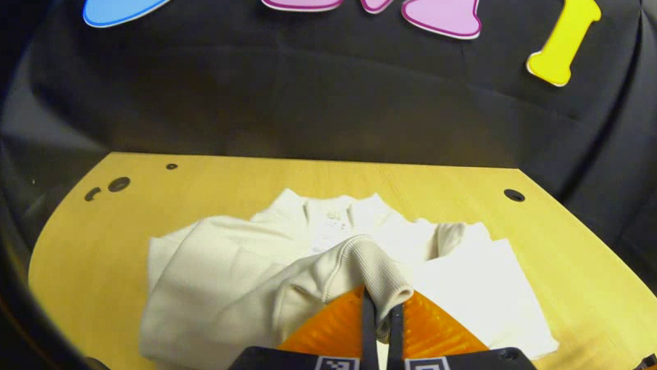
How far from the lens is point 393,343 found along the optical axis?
0.08m

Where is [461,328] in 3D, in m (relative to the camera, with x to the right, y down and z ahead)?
(0.049, 0.067, 0.080)

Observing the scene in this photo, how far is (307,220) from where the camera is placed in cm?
38.4

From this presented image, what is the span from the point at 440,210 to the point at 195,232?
0.39 meters

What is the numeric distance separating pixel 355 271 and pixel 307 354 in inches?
3.22

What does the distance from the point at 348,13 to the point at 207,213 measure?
408 mm

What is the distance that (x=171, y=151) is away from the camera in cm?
50.1

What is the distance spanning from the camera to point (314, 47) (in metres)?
0.36

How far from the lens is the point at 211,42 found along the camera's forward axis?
0.33 metres

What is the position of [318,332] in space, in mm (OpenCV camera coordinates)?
(-8, 68, 91)

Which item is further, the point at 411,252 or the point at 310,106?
the point at 310,106

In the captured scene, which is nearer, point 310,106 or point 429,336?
point 429,336

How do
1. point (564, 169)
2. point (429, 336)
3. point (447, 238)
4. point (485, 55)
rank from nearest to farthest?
point (429, 336), point (447, 238), point (485, 55), point (564, 169)

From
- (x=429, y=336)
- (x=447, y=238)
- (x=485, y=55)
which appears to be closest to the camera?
(x=429, y=336)

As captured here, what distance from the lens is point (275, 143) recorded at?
50.4 centimetres

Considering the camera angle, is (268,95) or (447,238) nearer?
(447,238)

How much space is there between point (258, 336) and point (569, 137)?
0.86 m

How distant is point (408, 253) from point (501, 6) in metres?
0.51

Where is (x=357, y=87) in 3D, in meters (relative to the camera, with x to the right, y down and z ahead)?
(0.043, -0.188, 0.418)

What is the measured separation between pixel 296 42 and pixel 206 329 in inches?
17.29

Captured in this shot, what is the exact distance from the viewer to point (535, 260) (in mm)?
297

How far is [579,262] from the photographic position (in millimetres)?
272

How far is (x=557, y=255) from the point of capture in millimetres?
298
